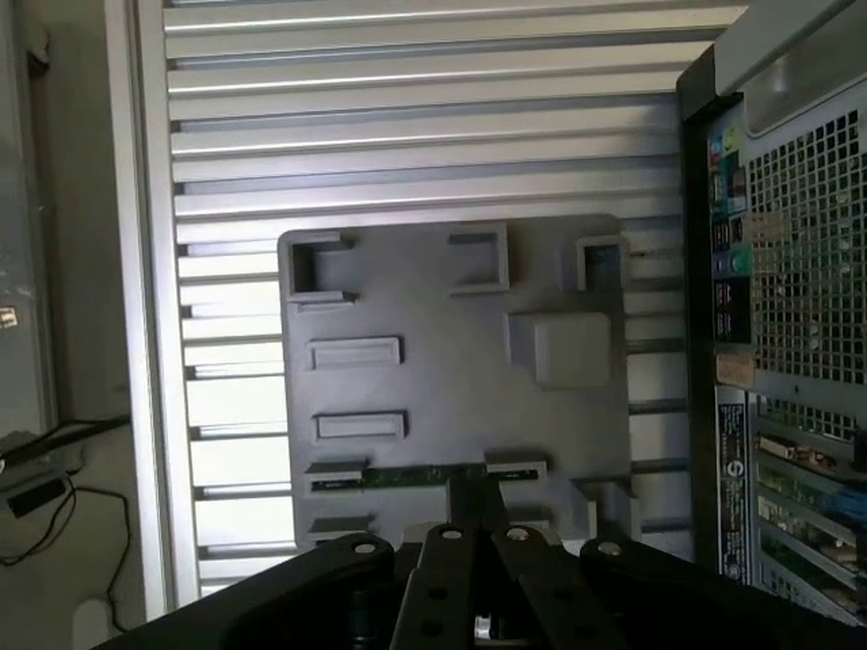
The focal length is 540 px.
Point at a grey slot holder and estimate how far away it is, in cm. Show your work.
Pixel: (339, 352)
Edge pixels: (309, 355), (399, 351)
Apparent size = √((399 − 309)² + (355 − 351)²) = 90 px
Physical size ≈ 5.6 cm
Distance = focal length × physical size / apparent size = 540 × 5.6 / 90 = 33.6 cm
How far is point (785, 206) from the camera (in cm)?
25.7
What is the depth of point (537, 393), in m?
0.337
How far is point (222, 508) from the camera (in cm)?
34.8
